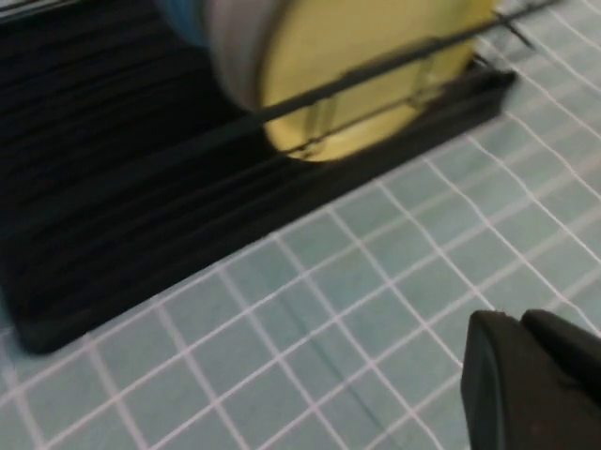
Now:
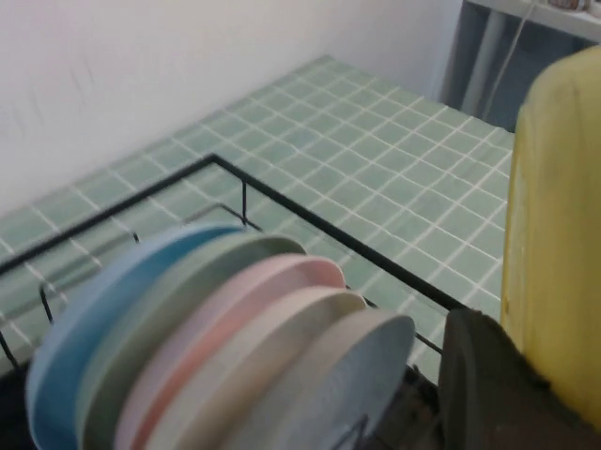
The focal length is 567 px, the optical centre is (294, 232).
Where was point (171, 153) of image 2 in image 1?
out of view
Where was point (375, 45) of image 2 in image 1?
out of view
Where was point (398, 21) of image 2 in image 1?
out of view
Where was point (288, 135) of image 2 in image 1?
out of view
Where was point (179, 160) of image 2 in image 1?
out of view
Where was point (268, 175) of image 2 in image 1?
out of view
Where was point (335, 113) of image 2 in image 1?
out of view
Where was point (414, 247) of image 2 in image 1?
out of view
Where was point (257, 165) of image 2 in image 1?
out of view
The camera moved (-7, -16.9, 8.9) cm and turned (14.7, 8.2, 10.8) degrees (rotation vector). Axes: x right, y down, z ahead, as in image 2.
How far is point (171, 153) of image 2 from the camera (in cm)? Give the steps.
Match in image 1: out of view, so can't triangulate
Estimated depth ≈ 72.7 cm
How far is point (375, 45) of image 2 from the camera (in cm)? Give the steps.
Match in image 1: out of view, so can't triangulate
Estimated depth ≈ 102.1 cm
